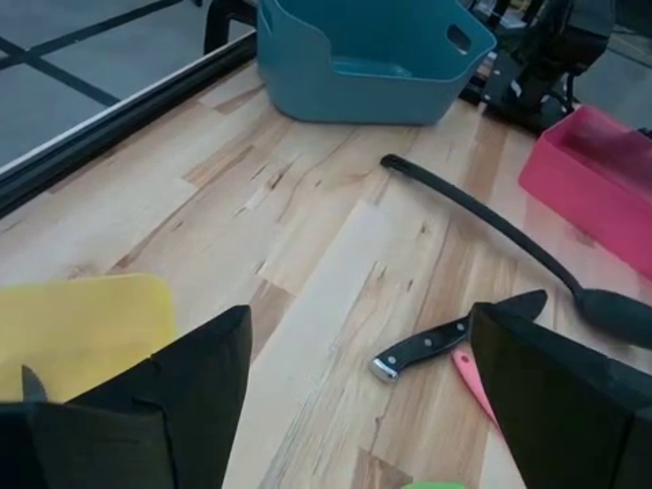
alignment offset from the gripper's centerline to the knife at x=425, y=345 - right 66 mm; down 133 mm
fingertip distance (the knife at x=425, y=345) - 250 mm
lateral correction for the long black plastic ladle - right
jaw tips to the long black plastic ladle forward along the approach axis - 264 mm
